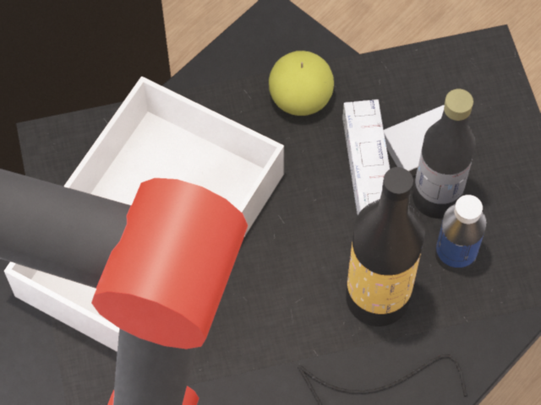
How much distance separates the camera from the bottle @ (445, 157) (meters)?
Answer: The estimated depth of the bottle @ (445, 157) from the camera is 1.56 metres.
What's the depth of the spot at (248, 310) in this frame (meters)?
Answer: The z-distance from the camera to the spot at (248, 310) is 1.64 metres.
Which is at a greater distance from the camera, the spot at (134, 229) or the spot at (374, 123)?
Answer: Of the spot at (134, 229) and the spot at (374, 123), the more remote from the camera is the spot at (374, 123).
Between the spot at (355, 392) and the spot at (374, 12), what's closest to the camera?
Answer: Of the spot at (374, 12) and the spot at (355, 392), the one nearer the lens is the spot at (355, 392).
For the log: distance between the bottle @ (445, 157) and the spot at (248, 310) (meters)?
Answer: The distance separating the bottle @ (445, 157) and the spot at (248, 310) is roughly 0.30 metres.
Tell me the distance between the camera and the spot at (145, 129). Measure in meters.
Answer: In camera coordinates, the spot at (145, 129) has a depth of 1.74 metres.
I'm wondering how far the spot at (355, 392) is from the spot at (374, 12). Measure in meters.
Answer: Taking depth into account, the spot at (374, 12) and the spot at (355, 392) are 1.43 metres apart.
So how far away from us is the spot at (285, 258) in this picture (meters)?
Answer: Relative to the camera, the spot at (285, 258) sits at a depth of 1.67 metres.
